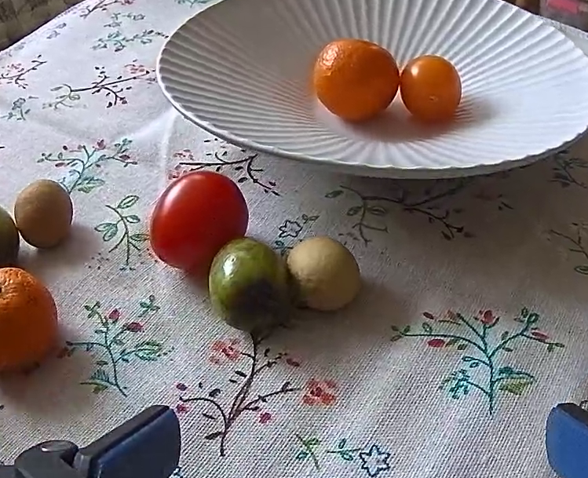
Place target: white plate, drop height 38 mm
> Estimate depth: the red tomato at (x=197, y=221).
I'd estimate 200 millimeters.
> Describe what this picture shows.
Several small round fruits and a red tomato sit on a flower-patterned tablecloth, with two orange ones on a white ribbed plate.
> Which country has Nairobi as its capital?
Kenya
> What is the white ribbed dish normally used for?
Serving or holding food
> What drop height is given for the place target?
38 mm
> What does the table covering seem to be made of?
It seems to be made of woven fabric.
